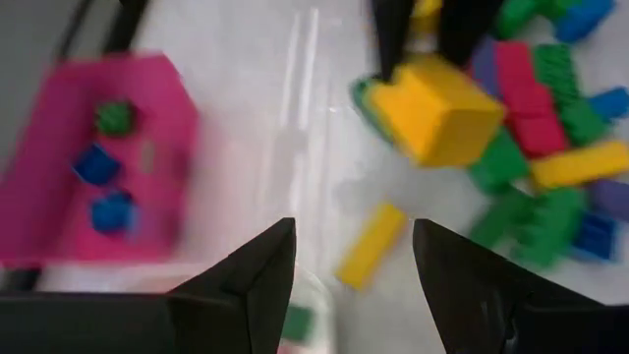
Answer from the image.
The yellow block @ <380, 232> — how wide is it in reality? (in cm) I'd estimate 2.5 cm.
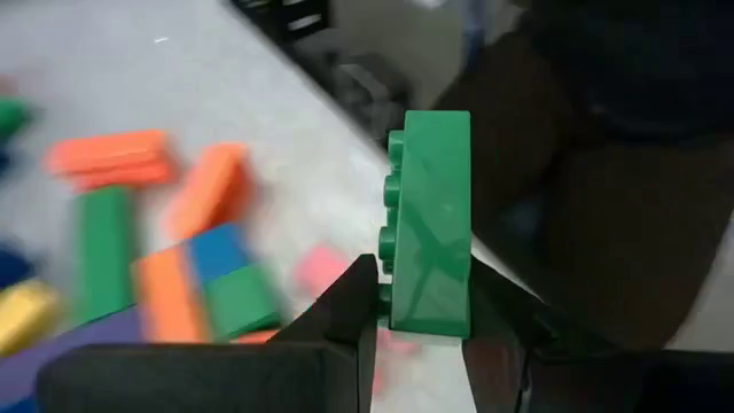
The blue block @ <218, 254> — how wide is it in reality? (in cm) I'd estimate 2.6 cm.
